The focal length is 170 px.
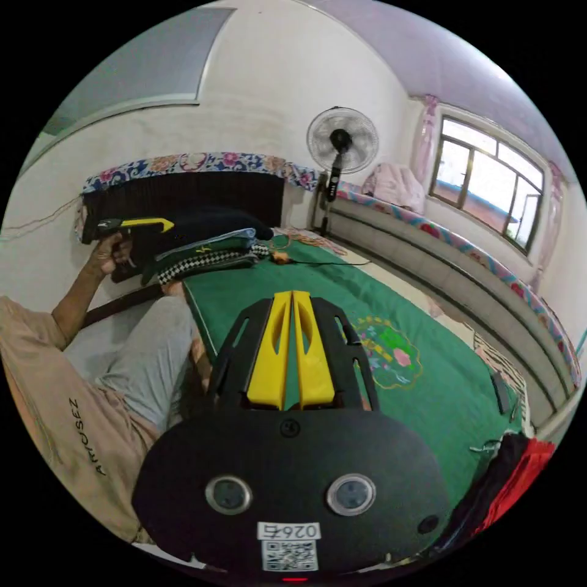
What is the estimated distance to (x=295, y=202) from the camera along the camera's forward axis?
5.862ft

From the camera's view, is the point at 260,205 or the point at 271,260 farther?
the point at 260,205

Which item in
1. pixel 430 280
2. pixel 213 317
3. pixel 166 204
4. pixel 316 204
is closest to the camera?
pixel 213 317

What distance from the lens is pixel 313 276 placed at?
982 millimetres

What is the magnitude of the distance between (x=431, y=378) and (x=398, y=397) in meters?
0.197

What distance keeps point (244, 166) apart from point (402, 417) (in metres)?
1.827

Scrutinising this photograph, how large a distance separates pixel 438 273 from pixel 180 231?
196.3 centimetres

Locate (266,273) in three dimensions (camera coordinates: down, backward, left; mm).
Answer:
(-135, -946, 165)

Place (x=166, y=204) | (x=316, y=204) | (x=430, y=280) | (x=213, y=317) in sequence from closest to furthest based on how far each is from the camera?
1. (x=213, y=317)
2. (x=166, y=204)
3. (x=430, y=280)
4. (x=316, y=204)

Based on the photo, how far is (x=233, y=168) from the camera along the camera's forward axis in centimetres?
113.0

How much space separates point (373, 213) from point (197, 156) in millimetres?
1676

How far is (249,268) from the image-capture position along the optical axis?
96.7 cm

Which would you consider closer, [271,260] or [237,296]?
[237,296]

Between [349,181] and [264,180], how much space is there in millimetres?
1482

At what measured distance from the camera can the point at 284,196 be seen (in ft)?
5.284

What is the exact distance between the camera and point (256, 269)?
38.01 inches

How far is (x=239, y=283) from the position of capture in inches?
33.30

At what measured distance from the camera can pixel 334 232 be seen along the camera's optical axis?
1967 millimetres

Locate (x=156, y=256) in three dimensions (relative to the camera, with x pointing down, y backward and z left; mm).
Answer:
(-195, -648, 657)

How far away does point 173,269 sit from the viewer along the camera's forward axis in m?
0.734

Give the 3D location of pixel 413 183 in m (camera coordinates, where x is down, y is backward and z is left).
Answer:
(-1.856, -2.054, -1.922)

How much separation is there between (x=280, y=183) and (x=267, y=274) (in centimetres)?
110.1
